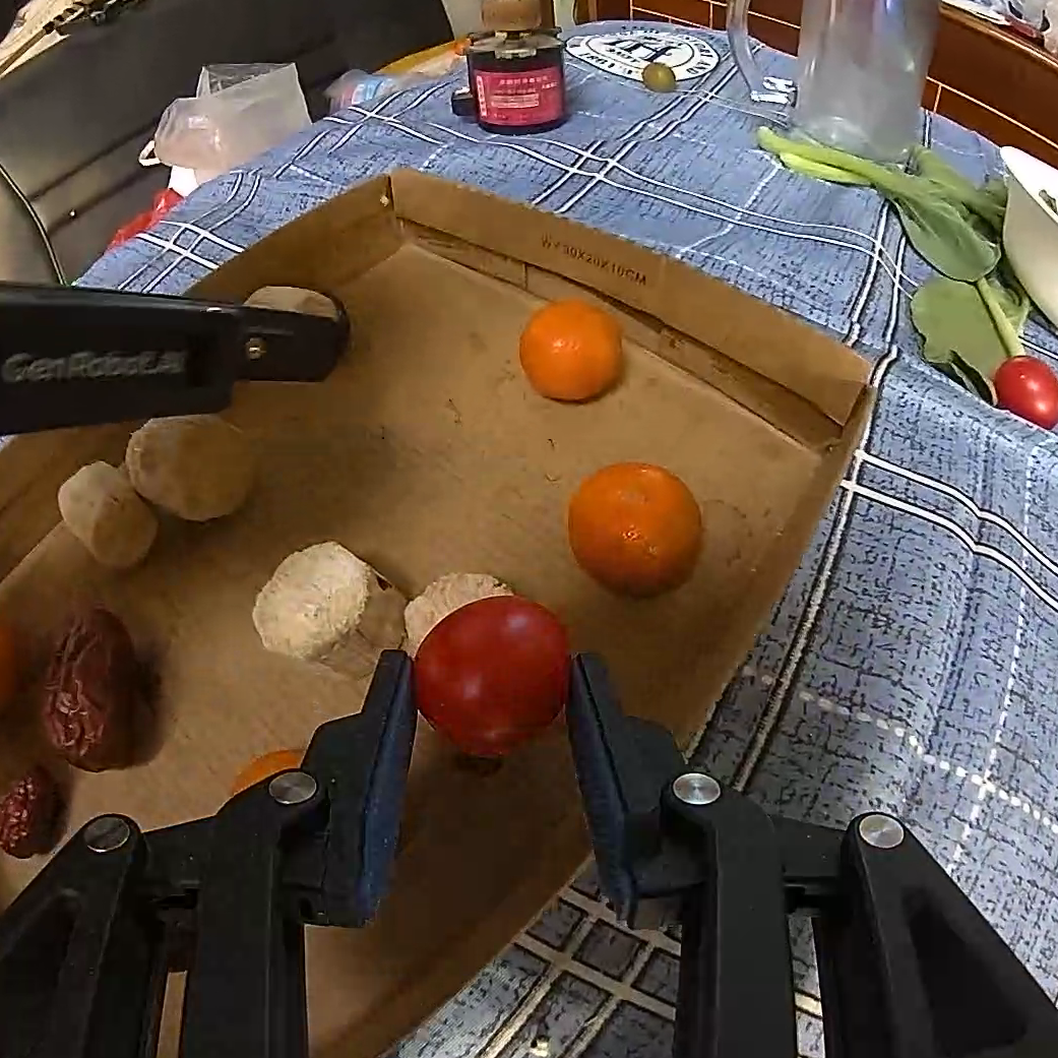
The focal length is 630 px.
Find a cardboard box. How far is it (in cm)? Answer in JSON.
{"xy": [780, 505], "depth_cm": 16.9}
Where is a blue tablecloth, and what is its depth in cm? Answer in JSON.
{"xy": [1002, 618], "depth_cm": 13.8}
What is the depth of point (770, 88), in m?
0.281
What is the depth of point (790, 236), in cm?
23.9
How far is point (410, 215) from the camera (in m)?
0.241
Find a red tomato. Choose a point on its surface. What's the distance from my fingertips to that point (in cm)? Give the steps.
Where the fingertips would meet: at (489, 677), depth ~ 12.9 cm
Red tomato: at (491, 670), depth ~ 10.7 cm
Forward = object depth - fingertip depth = 10.7 - 12.9 = -2.2 cm
Right of the fingertips ~ 0.0 cm
Down from the fingertips ~ -0.8 cm
Distance = sqrt(forward**2 + right**2 + down**2) = sqrt((-2.2)**2 + 0.0**2 + (-0.8)**2) = 2.3 cm
